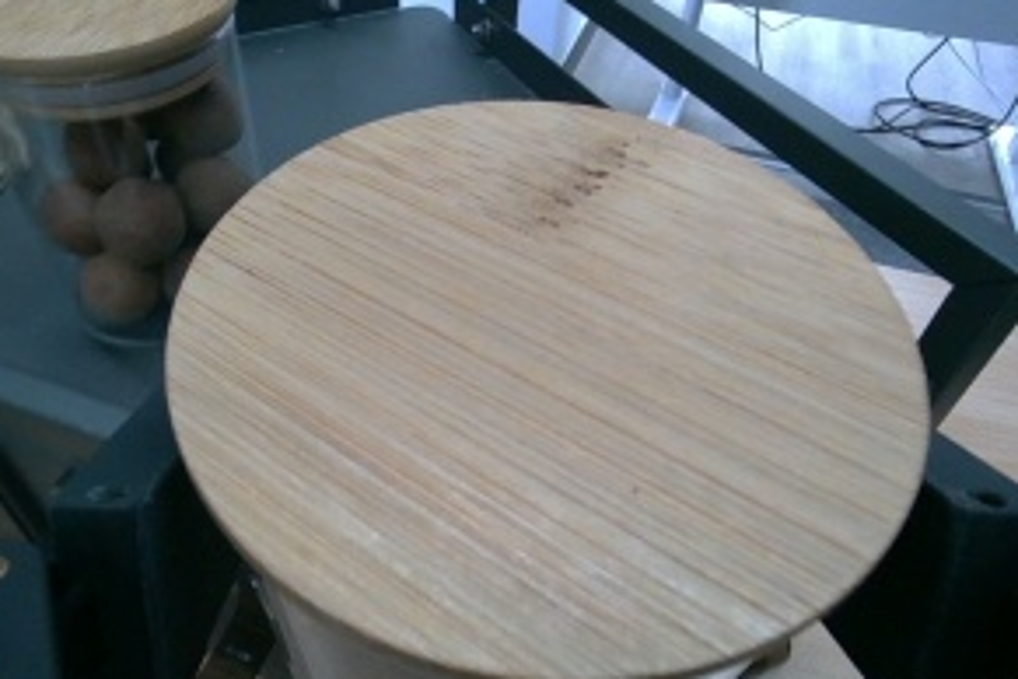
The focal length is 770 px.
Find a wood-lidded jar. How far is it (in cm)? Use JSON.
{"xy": [89, 33], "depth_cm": 15.2}
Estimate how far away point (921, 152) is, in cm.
174.0
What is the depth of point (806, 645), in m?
0.27
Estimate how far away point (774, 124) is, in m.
0.19
